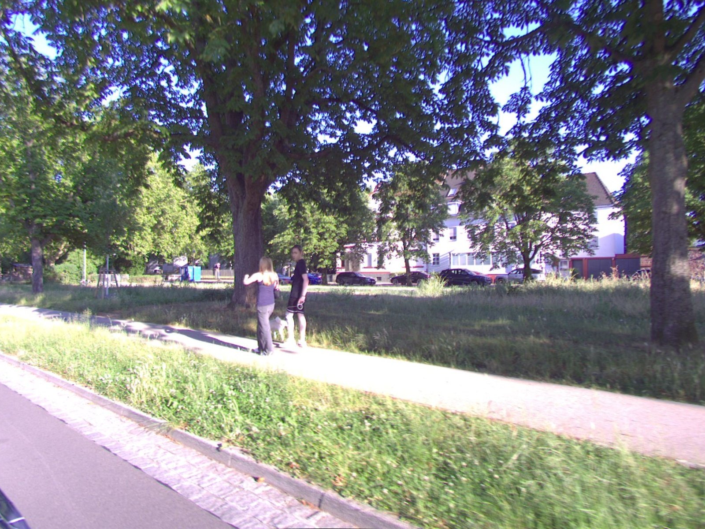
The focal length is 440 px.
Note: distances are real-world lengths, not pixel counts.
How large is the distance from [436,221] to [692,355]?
30891 millimetres

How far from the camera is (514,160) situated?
32.3ft

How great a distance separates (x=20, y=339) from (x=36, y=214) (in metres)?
19.0

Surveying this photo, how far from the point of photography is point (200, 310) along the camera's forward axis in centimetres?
1374

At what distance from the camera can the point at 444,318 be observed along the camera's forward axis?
1084cm

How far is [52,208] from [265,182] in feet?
66.1

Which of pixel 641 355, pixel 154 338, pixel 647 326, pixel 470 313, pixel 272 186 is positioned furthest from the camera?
pixel 272 186

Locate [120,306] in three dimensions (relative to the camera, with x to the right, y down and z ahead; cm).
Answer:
(-894, 156, 1651)

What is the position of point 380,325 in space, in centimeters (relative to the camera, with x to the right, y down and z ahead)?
(59, 127, 944)

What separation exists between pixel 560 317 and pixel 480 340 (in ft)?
10.5

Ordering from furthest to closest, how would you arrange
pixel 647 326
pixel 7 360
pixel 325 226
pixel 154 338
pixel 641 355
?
1. pixel 325 226
2. pixel 154 338
3. pixel 647 326
4. pixel 7 360
5. pixel 641 355

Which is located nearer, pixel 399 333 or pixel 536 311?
pixel 399 333

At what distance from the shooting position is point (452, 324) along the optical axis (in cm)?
928

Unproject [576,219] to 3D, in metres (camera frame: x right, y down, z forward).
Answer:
(15.99, -3.12, 32.36)

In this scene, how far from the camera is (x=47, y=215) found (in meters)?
24.2

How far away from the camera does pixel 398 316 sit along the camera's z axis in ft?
37.0

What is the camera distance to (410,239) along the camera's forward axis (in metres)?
41.4

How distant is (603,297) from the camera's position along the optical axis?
42.1 ft

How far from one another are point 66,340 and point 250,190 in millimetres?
5494

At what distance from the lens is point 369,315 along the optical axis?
446 inches

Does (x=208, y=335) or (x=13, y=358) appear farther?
(x=208, y=335)

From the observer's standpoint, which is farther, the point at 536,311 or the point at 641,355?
the point at 536,311

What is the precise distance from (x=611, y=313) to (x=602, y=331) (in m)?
3.89
